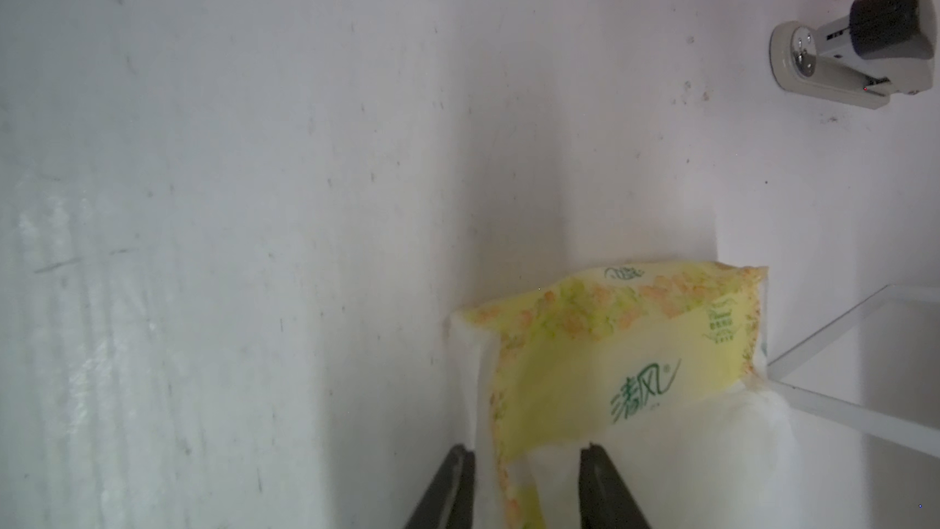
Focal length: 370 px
Q1. If the robot turns its camera a little to the right, does the stapler @ (x=860, y=59) move toward the middle of the view?
A1. Yes.

Q2. If the stapler @ (x=860, y=59) were knocked directly away from the yellow tissue pack @ (x=633, y=338), would it slide toward the left or right edge of the picture?
A2. Right.

Q3. Suppose two grippers wait at opposite side edges of the image. Which one, left or right, has the shorter reach to the yellow tissue pack @ (x=633, y=338)?
A3. Right.

Q4. Scanning the photo bottom row first and moving up, which gets encountered earlier, the yellow tissue pack @ (x=633, y=338) or the stapler @ (x=860, y=59)?
A4. The yellow tissue pack.

